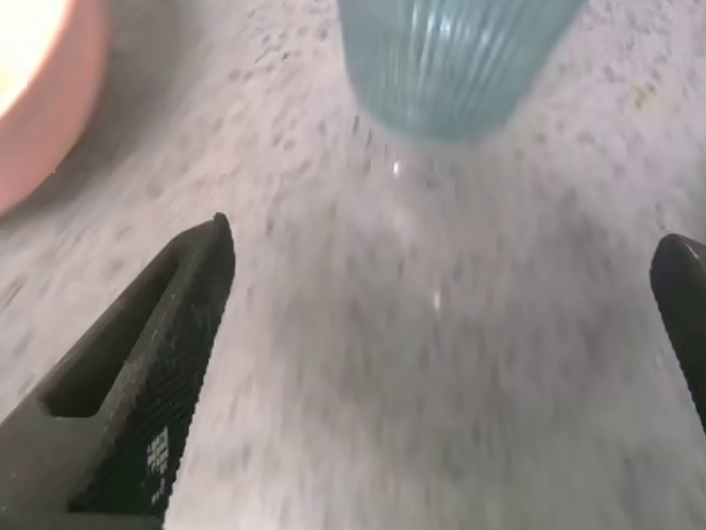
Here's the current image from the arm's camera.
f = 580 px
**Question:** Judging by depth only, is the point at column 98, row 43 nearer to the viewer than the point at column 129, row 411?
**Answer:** No

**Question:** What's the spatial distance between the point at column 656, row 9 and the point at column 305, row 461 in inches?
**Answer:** 9.0 inches

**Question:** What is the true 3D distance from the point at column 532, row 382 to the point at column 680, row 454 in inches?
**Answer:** 2.2 inches

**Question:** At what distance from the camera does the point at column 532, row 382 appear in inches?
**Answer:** 7.7 inches

